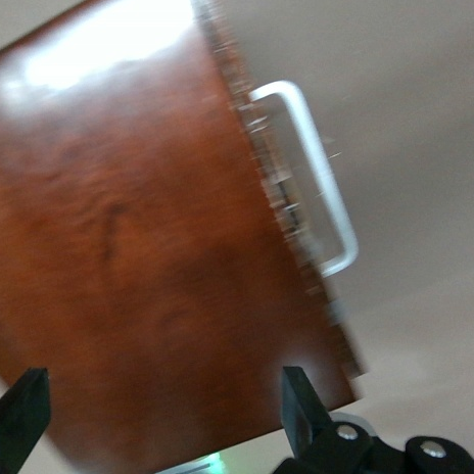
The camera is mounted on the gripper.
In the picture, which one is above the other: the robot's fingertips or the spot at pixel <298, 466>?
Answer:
the robot's fingertips
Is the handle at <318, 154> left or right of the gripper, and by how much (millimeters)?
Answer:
right by 157 millimeters
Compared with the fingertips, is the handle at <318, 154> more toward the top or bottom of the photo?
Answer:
top
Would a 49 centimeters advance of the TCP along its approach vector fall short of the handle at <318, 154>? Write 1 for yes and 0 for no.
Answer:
0
